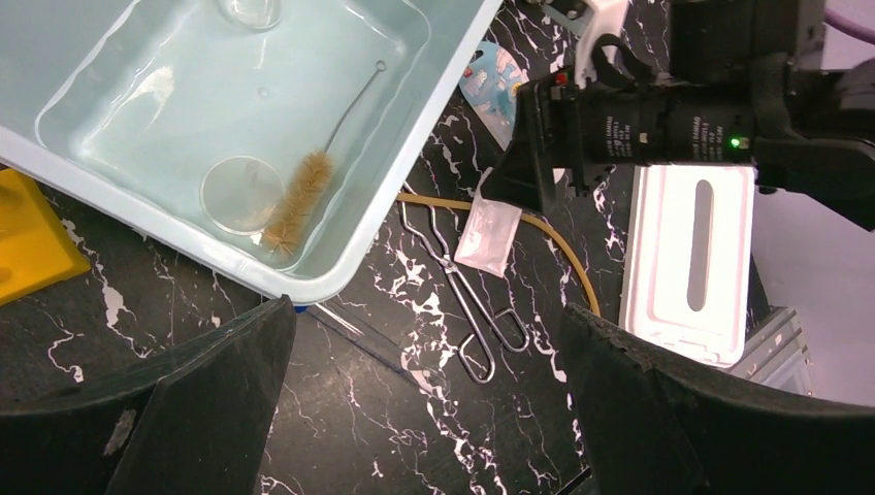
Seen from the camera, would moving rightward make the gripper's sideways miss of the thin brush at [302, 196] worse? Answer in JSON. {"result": "yes"}
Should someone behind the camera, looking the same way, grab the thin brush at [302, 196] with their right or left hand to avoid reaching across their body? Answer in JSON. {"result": "left"}
